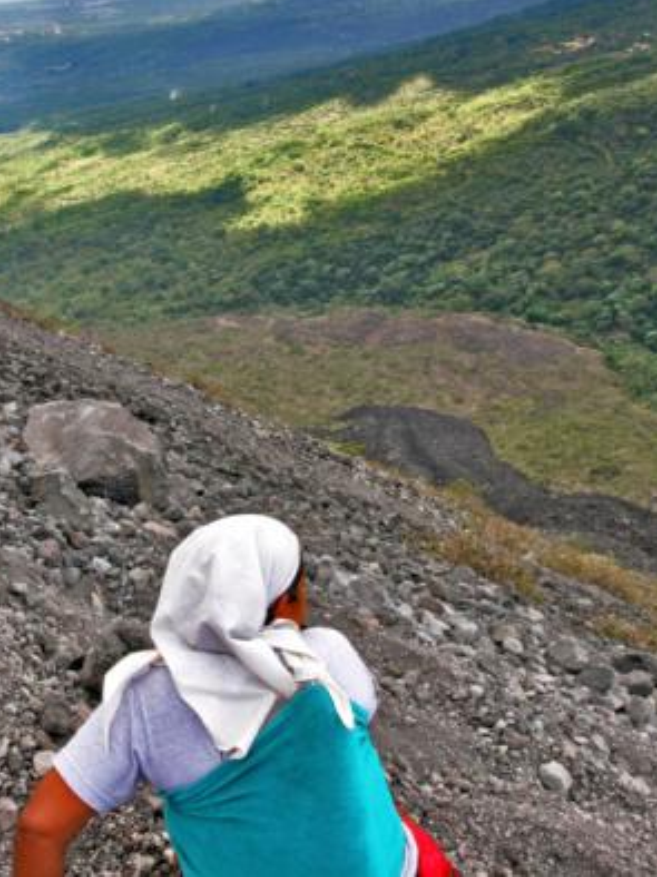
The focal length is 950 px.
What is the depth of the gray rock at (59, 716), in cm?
457.8
